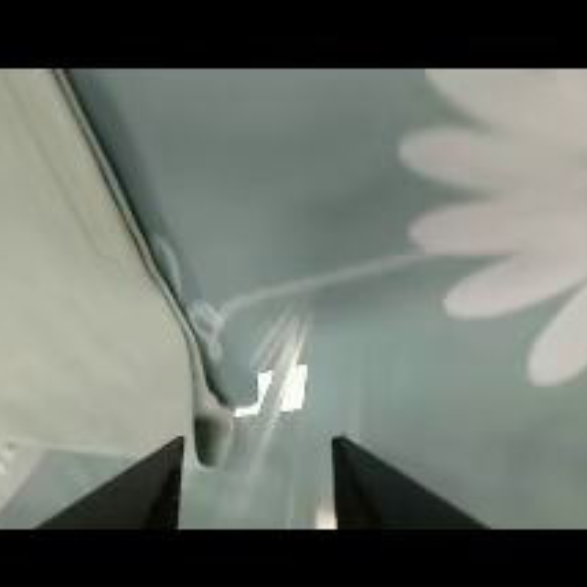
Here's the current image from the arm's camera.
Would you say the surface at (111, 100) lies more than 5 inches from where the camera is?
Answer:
yes
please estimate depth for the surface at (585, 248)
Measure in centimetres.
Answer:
14.8 centimetres
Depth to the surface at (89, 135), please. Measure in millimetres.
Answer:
179 millimetres
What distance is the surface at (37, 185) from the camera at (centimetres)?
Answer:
19.6 centimetres
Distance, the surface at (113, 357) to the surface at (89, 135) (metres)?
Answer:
0.084 metres
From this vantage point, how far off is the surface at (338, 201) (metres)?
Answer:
0.165 metres
